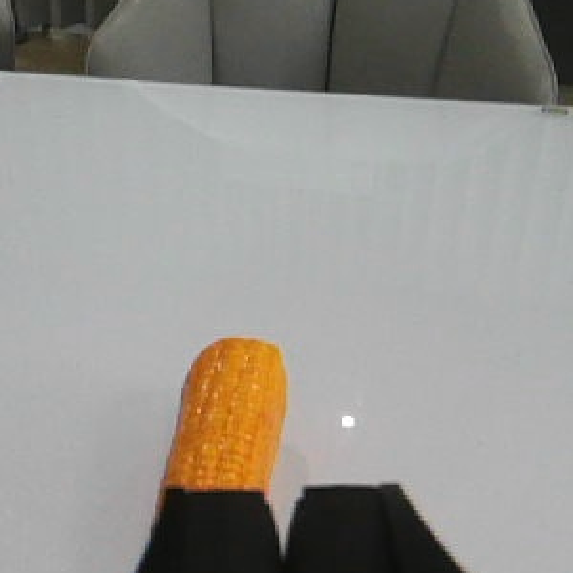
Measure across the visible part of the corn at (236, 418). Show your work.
Actual size ~ 4.0 cm
Edge pixels: (181, 408), (280, 427)
Apparent size = sqrt((280 - 181)**2 + (427 - 408)**2) = 101 px
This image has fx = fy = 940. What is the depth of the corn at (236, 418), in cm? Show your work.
Depth = focal length * actual size / apparent size = 940 * 4.0 / 101 = 37.2 cm
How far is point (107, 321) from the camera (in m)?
0.502
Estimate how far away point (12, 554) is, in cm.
35.1
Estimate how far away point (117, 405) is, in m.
0.436
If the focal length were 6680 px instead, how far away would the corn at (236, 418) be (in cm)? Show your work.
Depth = focal length * actual size / apparent size = 6680 * 4.0 / 101 = 264.6 cm
